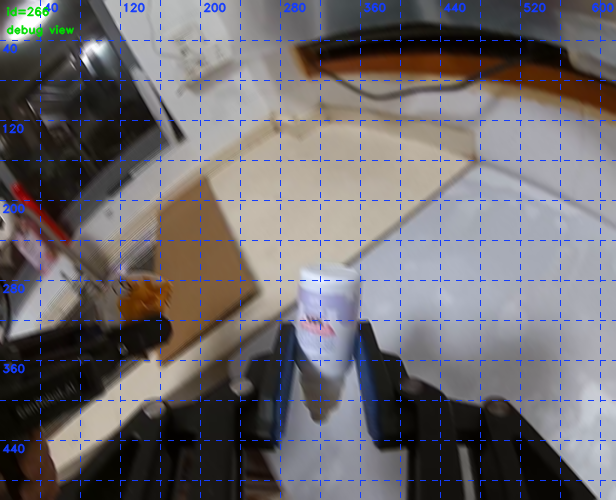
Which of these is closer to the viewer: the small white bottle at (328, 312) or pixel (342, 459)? The small white bottle at (328, 312)
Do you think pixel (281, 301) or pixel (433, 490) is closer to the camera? Pixel (433, 490)
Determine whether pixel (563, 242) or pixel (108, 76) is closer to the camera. Pixel (563, 242)
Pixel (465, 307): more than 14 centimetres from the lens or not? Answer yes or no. Yes
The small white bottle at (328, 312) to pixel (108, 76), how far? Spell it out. Ninety-two centimetres
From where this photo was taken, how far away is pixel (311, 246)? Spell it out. Thirty-five centimetres
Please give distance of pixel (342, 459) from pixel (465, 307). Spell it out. Sixteen centimetres
